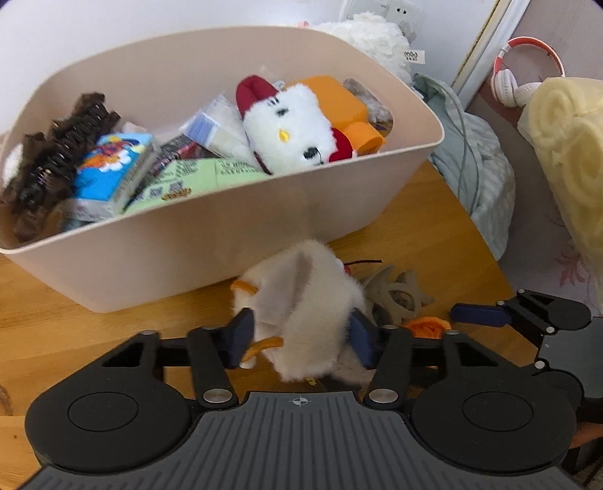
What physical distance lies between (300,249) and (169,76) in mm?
210

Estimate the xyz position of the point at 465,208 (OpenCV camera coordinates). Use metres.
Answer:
(0.281, -0.063, 0.412)

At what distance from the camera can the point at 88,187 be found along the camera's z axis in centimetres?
12.2

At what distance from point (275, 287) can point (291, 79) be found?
0.778 feet

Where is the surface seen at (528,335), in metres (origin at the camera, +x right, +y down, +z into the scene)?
(0.178, 0.069, 0.155)

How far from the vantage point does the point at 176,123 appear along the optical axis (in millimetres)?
260

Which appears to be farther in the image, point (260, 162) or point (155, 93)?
point (155, 93)

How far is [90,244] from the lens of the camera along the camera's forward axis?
0.291ft

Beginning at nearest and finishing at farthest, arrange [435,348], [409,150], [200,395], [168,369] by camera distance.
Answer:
[200,395]
[435,348]
[409,150]
[168,369]

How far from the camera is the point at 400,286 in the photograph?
202 mm

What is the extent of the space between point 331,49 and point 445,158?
0.29m

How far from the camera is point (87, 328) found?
0.540 feet

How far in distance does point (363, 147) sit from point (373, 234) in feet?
0.32

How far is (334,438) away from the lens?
0.05 metres

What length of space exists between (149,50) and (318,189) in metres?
0.21

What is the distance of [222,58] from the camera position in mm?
225

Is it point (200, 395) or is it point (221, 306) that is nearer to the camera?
point (200, 395)

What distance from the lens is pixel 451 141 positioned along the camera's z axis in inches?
16.78

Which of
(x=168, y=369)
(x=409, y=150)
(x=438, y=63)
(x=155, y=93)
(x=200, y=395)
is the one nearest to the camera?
(x=200, y=395)

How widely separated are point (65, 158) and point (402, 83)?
0.821ft

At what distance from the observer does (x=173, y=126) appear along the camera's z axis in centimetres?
25.9

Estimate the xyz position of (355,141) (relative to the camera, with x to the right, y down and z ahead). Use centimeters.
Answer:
(3.9, -7.2, 18.2)

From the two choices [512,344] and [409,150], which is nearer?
[409,150]
